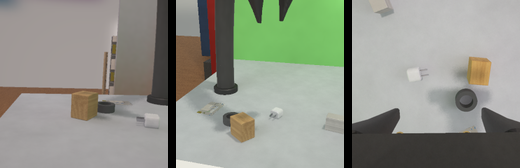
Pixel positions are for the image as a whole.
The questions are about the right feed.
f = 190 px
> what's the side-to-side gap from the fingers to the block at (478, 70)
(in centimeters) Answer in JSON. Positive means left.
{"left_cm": -6}
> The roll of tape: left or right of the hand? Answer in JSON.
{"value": "right"}
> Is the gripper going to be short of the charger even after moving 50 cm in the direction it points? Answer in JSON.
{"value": false}
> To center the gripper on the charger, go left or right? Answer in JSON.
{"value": "left"}
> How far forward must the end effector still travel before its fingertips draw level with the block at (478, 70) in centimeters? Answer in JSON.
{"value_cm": 23}
